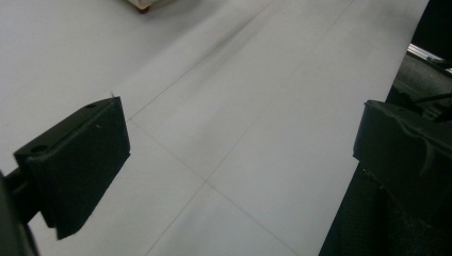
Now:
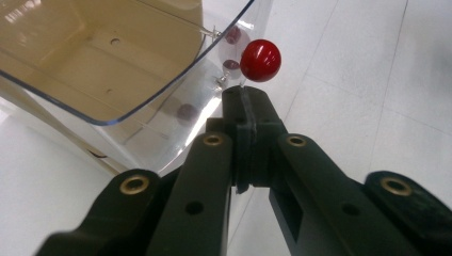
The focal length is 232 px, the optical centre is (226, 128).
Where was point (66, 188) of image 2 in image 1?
[94, 10]
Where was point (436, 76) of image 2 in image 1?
[381, 17]
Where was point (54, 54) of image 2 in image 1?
out of view
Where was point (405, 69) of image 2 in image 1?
[359, 9]
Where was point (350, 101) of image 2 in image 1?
[310, 15]
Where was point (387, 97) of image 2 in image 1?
[339, 19]
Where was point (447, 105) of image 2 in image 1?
[382, 33]
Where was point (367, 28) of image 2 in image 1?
out of view
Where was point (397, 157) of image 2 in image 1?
[334, 50]
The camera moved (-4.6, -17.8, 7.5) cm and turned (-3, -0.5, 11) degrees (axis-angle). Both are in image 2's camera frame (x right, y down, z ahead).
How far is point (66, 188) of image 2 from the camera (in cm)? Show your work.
In image 1: (94, 10)
Lens distortion: small
Without the rotation = (94, 10) rotated by (3, 0.5, -11) degrees = (72, 23)
Shift in y = 23 − 188 = -165 px
Pixels from centre = 23 − 128 = -105 px
Depth = (focal length × move down − pixels from centre × move ahead) / shift = (232 × (-17.8) − (-105) × 7.5) / (-165) = (-4129.6 − (-787.5)) / (-165) = -3342.1 / (-165) = 20.3 cm
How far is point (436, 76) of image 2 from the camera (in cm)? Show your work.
In image 1: (381, 17)
Lens distortion: small
Without the rotation = (381, 17) rotated by (3, 0.5, -11) degrees = (363, -28)
Shift in y = -28 − 76 = -104 px
Pixels from centre = -28 − 128 = -156 px
Depth = (focal length × move down − pixels from centre × move ahead) / shift = (232 × (-17.8) − (-156) × 7.5) / (-104) = (-4129.6 − (-1170)) / (-104) = -2959.6 / (-104) = 28.5 cm
